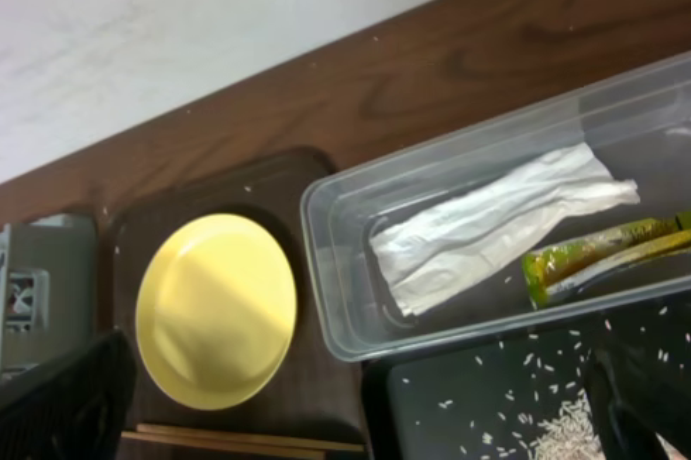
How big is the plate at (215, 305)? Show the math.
Actual span: about 18.7 cm
Edges: (215, 215), (215, 408)
Span in the image = 408 - 215 = 193 px
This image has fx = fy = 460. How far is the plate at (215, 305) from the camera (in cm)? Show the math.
Depth = focal length * actual span / span in the image = 460 * 18.7 / 193 = 44.6 cm
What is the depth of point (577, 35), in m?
0.406
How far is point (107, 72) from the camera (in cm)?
47.2
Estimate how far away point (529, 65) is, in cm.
41.5
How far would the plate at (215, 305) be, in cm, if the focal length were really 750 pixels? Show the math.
Depth = focal length * actual span / span in the image = 750 * 18.7 / 193 = 72.7 cm
